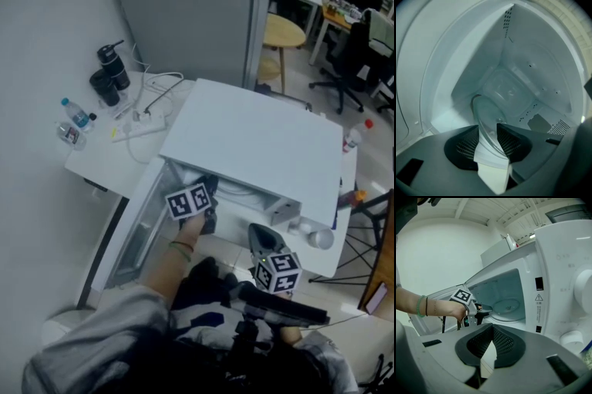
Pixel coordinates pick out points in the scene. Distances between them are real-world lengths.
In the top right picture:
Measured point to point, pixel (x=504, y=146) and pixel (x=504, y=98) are 0.226 meters apart.
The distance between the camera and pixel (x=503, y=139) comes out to 0.081 meters.
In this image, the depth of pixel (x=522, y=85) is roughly 0.261 meters.
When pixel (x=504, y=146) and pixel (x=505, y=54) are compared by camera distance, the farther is pixel (x=505, y=54).
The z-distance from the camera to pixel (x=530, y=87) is 0.243 meters.
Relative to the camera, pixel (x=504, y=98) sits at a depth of 0.289 meters.
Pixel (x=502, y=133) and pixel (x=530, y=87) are 0.246 meters apart.
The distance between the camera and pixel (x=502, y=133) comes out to 0.082 meters.
